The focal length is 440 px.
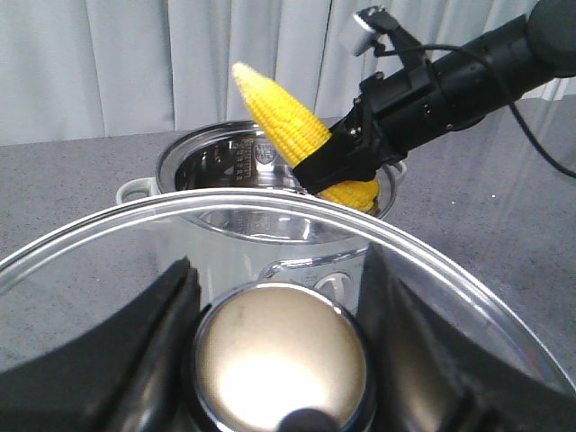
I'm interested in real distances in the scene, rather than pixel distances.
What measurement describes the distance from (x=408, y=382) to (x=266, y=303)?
3.4 cm

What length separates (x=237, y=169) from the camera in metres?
0.532

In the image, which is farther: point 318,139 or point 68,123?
point 68,123

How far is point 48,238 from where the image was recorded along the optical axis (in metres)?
0.167

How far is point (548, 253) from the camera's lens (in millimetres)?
589

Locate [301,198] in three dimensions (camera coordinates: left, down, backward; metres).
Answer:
(-0.006, 0.001, -0.204)

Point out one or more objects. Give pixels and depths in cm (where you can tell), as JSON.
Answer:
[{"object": "pot", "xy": [271, 238]}, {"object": "glass lid", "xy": [432, 271]}, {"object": "corn", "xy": [292, 130], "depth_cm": 39.4}]

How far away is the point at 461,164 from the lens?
0.796 metres

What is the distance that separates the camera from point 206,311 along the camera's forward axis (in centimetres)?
9.9

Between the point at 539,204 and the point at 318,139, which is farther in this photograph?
the point at 539,204

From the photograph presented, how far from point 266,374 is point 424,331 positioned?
32 mm

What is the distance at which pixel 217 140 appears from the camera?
1.663 ft

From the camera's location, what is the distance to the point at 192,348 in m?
0.091

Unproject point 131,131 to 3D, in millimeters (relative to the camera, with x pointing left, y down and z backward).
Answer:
(271, -111, -766)

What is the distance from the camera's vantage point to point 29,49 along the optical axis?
63.8 centimetres

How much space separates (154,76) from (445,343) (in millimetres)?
730

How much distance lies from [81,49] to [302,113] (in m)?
0.437

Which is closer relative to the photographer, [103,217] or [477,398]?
[477,398]
